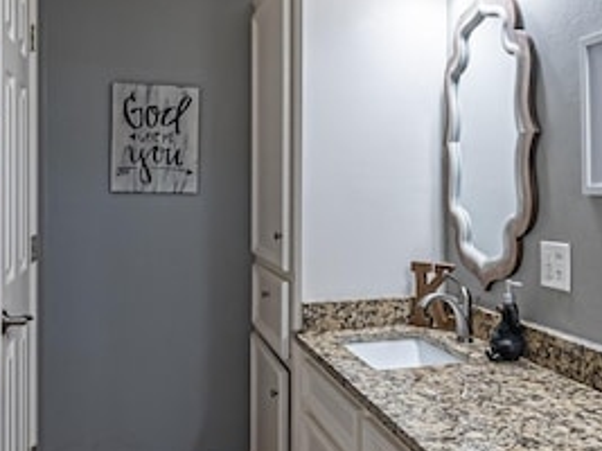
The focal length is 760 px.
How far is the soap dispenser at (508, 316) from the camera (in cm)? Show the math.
Opposite edges: (515, 281), (494, 361)
Actual size ≈ 22.8 cm
Size in pixels = √((515 - 494)² + (361 - 281)²) = 83 px
Depth = focal length · actual size / size in pixels = 760 · 22.8 / 83 = 208.8 cm
